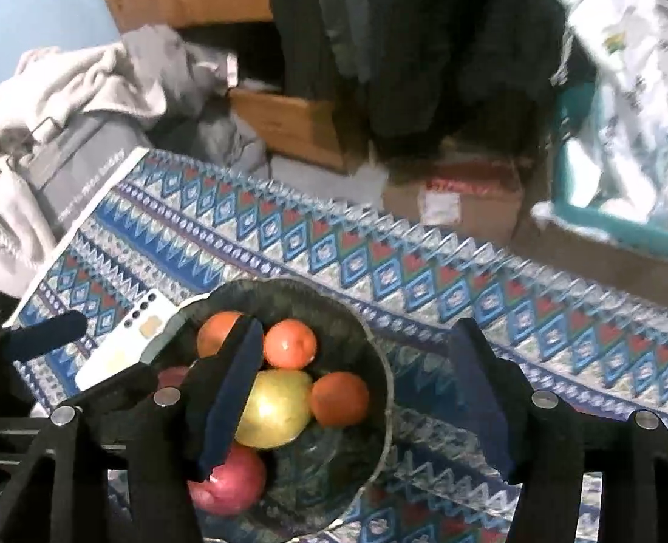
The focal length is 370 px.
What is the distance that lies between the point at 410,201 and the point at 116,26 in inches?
41.57

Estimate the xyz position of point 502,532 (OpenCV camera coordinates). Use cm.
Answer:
(12.8, 21.4, 22.4)

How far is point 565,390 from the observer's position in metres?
0.269

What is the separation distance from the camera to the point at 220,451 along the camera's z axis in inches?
3.09

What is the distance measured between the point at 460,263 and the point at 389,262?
2.75 inches

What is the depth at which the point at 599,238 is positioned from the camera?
1.250ft

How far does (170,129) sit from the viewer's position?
0.760m

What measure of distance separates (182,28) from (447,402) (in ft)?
3.243

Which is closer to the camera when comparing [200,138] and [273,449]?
[273,449]

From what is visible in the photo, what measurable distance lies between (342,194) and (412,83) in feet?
1.550

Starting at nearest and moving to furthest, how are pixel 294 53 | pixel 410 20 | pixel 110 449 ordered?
pixel 110 449, pixel 410 20, pixel 294 53

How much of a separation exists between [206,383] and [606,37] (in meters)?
0.477

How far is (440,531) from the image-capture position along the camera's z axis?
0.228 metres

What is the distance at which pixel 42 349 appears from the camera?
16.8 cm

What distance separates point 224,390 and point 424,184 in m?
0.700

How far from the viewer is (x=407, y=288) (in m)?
0.355

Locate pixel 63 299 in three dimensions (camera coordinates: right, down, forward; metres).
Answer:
(-0.381, 0.050, 0.428)

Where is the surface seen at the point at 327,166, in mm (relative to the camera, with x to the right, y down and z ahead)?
(-19, -262, 916)

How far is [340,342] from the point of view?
0.317m

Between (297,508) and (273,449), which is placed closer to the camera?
(297,508)

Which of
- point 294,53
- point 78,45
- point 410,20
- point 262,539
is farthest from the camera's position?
point 78,45

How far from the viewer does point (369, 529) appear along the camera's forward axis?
0.763 ft

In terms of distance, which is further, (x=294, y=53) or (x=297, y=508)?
(x=294, y=53)
